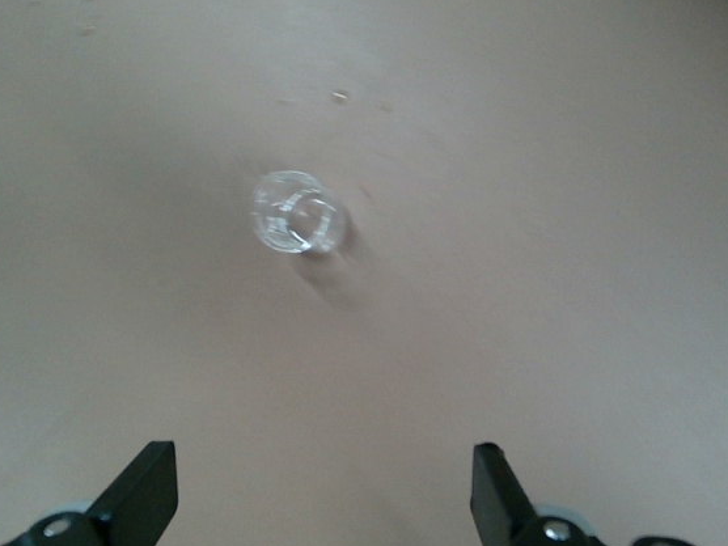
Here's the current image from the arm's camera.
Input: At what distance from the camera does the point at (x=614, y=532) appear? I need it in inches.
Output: 12.6 in
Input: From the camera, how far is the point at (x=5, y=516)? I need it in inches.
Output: 15.9 in
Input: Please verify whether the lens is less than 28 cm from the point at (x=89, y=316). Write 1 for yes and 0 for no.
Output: 0
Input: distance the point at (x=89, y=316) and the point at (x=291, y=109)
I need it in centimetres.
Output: 22.2 cm
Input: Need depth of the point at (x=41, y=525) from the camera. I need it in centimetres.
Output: 10.4 cm
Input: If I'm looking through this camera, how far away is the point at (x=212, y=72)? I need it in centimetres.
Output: 37.2 cm
